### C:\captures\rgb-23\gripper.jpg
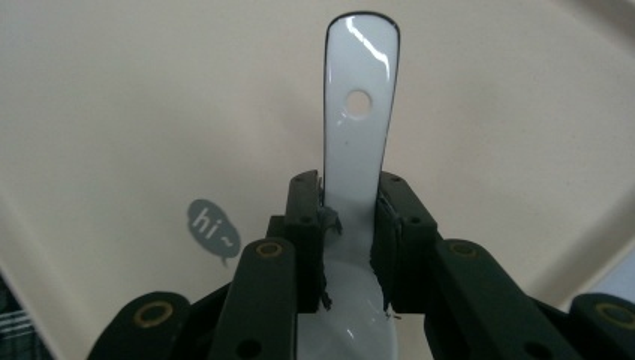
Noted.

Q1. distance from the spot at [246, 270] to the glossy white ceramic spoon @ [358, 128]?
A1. About 1.8 in

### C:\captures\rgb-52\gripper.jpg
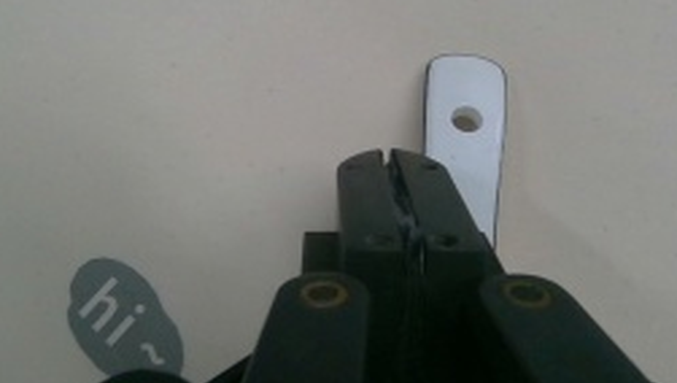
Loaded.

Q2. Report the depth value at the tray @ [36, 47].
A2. About 5.7 in

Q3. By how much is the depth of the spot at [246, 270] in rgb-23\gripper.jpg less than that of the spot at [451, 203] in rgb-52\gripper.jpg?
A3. 1.0 in

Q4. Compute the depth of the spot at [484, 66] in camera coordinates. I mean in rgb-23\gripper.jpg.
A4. About 5.3 in

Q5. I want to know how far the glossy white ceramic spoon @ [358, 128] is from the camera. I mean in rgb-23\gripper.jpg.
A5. About 3.3 in

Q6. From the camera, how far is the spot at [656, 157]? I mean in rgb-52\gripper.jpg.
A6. About 5.0 in

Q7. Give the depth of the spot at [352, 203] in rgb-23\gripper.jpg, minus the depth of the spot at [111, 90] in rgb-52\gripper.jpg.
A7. -1.9 in

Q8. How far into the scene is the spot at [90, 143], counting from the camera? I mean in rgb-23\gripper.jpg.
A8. About 6.6 in

